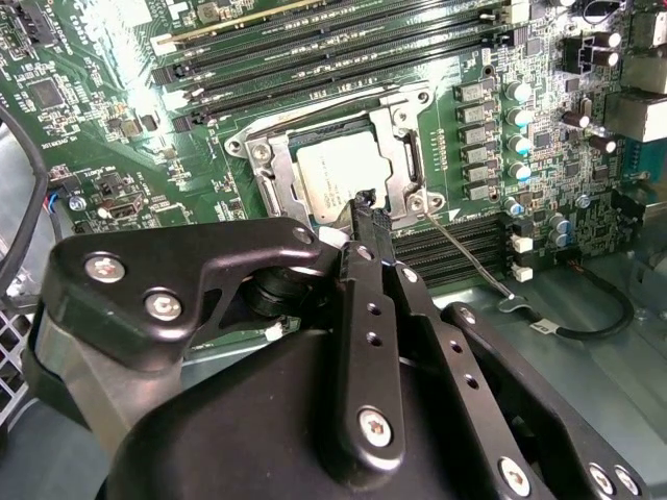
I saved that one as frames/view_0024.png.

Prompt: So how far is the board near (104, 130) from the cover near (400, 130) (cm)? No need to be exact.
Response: 14

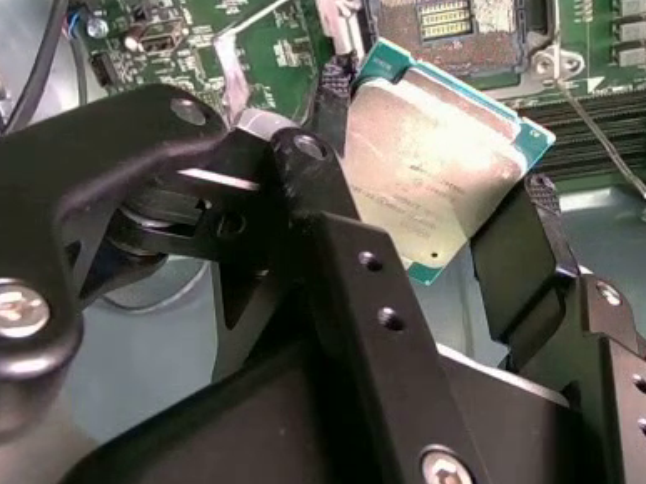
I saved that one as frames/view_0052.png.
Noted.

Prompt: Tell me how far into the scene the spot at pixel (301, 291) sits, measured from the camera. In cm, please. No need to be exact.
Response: 9

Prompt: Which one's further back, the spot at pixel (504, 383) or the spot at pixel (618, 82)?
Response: spot at pixel (618, 82)

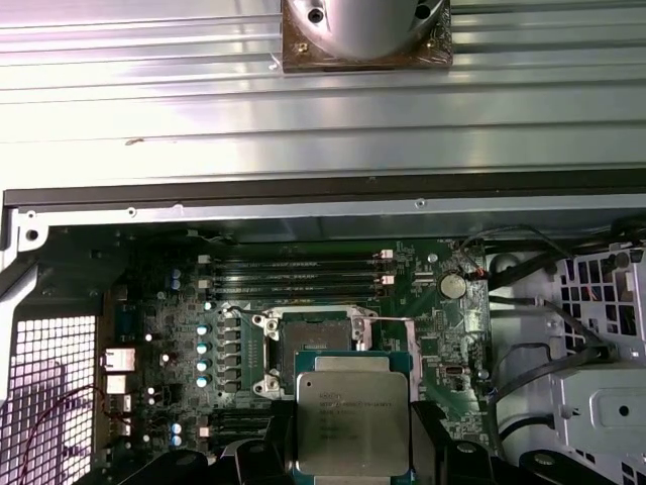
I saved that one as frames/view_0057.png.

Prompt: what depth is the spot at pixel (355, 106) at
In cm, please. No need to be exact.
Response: 37

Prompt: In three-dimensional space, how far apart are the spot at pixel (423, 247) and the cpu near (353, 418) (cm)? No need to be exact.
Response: 22

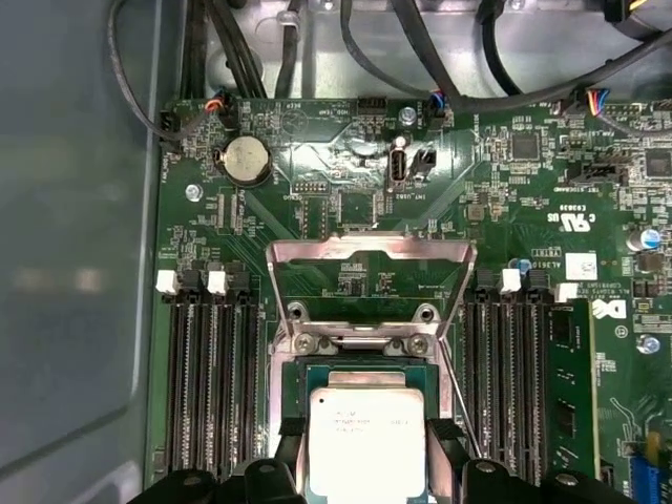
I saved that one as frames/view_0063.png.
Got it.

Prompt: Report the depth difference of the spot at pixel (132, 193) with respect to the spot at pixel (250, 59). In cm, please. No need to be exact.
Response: -3

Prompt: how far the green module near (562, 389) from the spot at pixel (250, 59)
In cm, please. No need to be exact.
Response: 20

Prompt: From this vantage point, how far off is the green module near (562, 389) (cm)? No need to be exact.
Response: 16

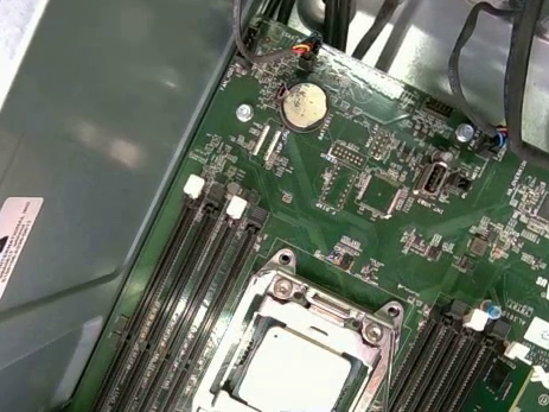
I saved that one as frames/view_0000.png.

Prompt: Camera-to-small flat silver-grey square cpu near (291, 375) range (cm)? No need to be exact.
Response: 21

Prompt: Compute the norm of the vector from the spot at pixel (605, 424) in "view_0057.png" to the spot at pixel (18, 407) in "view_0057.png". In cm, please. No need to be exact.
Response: 34

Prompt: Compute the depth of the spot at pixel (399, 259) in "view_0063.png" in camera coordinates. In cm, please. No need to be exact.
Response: 18

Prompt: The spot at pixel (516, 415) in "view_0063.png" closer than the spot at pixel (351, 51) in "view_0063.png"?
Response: yep

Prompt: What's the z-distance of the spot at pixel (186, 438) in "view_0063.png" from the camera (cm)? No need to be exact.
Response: 17

